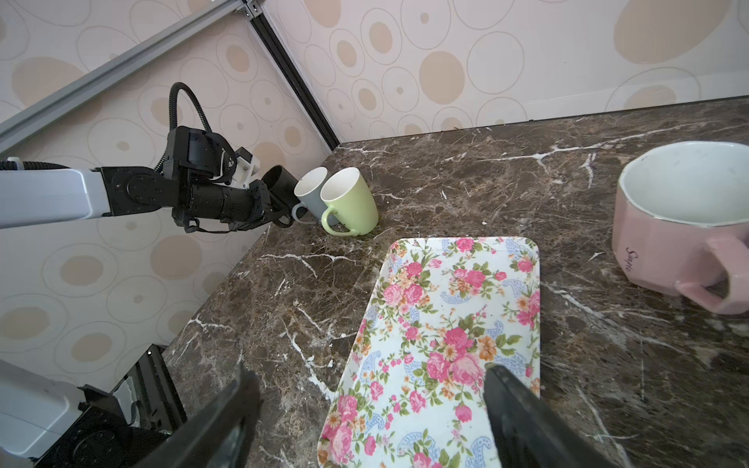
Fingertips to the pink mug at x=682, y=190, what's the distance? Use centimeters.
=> 30.7 centimeters
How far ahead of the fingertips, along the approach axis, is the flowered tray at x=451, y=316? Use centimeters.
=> 18.6 centimeters
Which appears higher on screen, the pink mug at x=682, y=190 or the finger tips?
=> the pink mug at x=682, y=190
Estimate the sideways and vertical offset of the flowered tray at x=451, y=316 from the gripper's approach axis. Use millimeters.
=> right by 99 millimeters, down by 149 millimeters
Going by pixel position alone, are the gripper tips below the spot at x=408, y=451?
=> no
